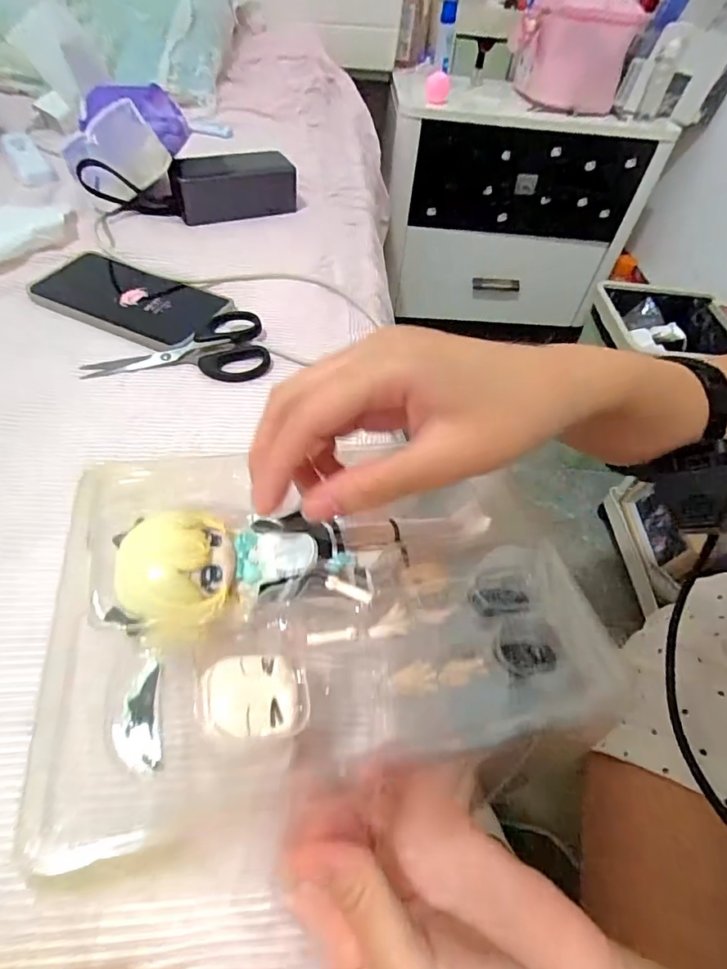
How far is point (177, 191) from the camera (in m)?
0.481
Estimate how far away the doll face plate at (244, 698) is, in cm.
16.7
